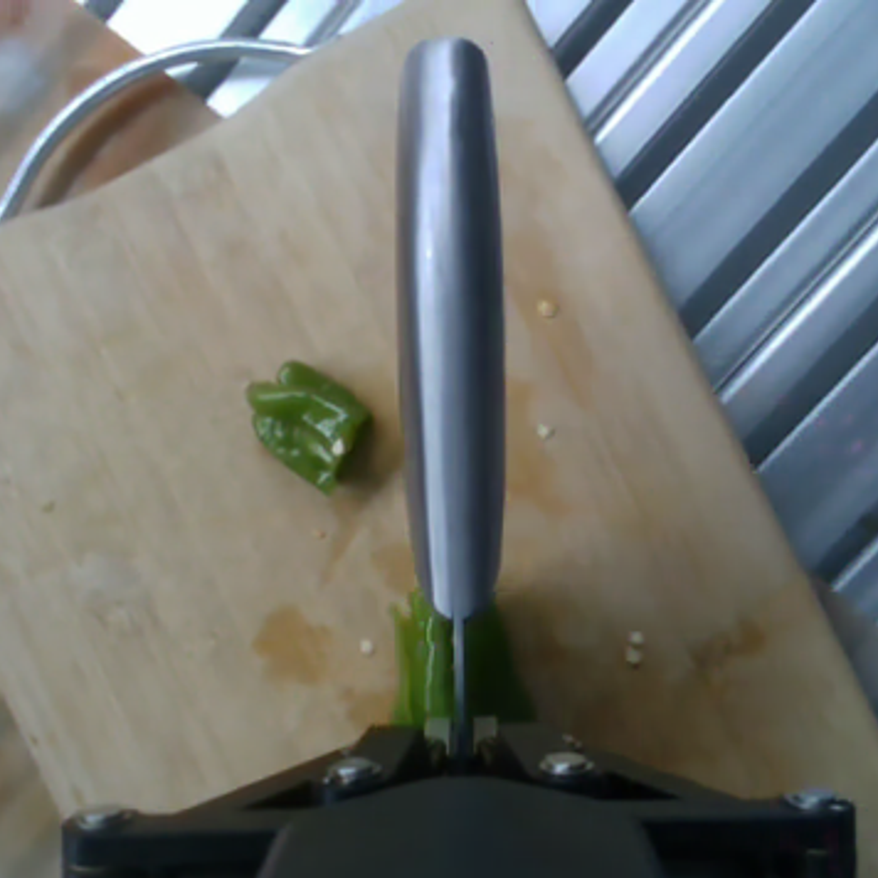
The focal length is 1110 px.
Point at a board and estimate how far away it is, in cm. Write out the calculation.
Pixel: (181, 588)
Opposite edges: (38, 759), (723, 420)
Apparent size = sqrt((723 - 38)^2 + (759 - 420)^2) = 764 px
Actual size: about 23.3 cm
Depth = focal length * actual size / apparent size = 1110 * 23.3 / 764 = 33.9 cm
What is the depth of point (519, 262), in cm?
31.9
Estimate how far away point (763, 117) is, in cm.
32.6
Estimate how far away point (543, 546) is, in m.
0.32
